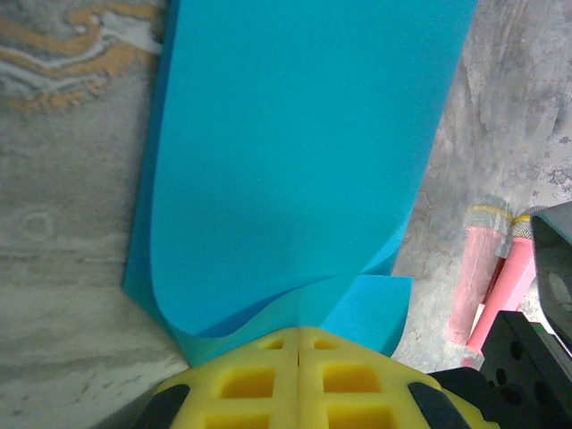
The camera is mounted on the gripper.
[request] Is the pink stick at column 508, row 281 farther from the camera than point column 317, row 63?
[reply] yes
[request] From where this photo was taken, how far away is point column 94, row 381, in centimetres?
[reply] roughly 5.4 cm
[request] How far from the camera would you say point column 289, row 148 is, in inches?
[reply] roughly 2.9 in
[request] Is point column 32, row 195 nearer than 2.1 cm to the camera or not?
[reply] no
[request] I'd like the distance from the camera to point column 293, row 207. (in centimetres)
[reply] roughly 8.1 cm
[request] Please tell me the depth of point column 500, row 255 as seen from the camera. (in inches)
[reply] roughly 15.1 in
